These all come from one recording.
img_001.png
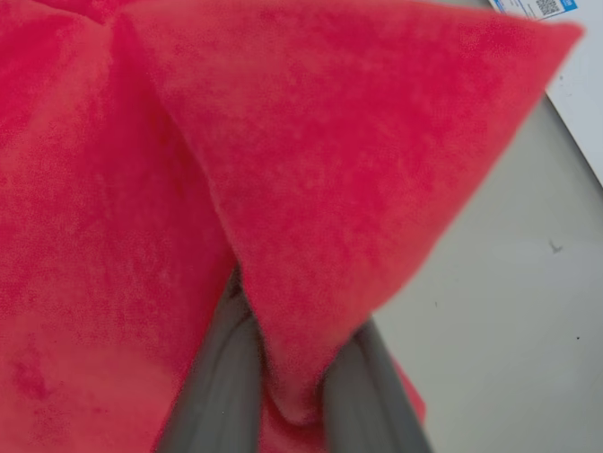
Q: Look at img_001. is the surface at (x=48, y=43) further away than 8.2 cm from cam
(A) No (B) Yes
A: (B) Yes
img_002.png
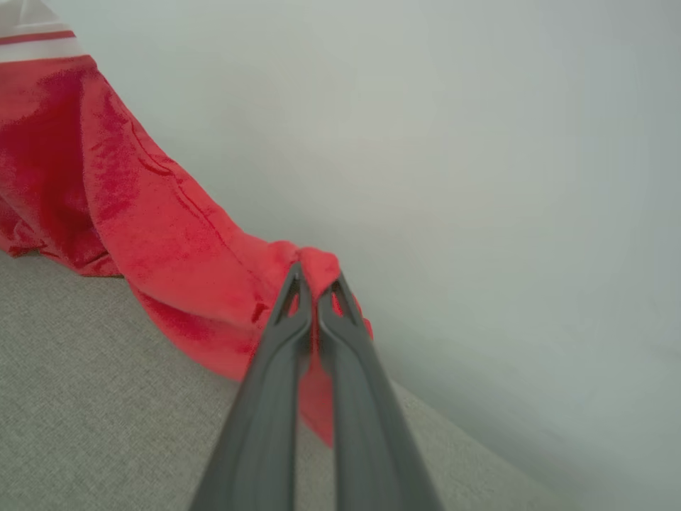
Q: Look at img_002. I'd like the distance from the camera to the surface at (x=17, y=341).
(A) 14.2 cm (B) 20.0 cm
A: (B) 20.0 cm
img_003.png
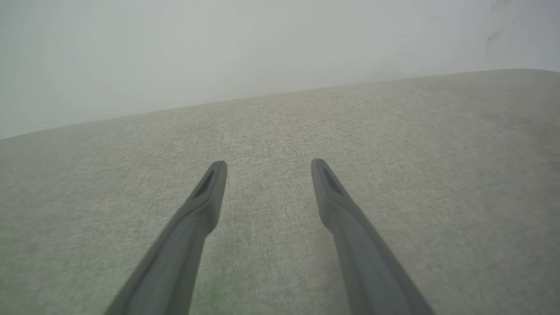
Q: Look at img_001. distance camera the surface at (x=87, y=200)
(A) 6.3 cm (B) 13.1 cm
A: (B) 13.1 cm
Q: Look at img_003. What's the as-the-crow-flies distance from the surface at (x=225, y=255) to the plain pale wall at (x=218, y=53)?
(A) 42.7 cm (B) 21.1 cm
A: (A) 42.7 cm
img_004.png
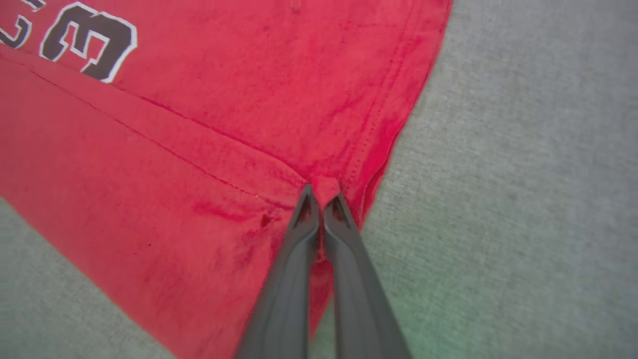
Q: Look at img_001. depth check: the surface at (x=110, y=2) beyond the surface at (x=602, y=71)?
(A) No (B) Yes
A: (A) No
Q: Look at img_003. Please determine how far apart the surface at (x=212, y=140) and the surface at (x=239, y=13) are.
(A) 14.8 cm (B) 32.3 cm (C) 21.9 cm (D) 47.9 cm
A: (B) 32.3 cm
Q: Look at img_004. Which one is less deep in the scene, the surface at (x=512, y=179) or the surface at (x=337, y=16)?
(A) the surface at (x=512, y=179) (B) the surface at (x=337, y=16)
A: (A) the surface at (x=512, y=179)
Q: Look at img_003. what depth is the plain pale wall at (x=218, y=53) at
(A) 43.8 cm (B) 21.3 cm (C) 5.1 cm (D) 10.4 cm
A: (A) 43.8 cm
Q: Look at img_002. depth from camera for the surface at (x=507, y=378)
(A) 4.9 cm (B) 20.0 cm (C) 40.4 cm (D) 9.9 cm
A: (C) 40.4 cm
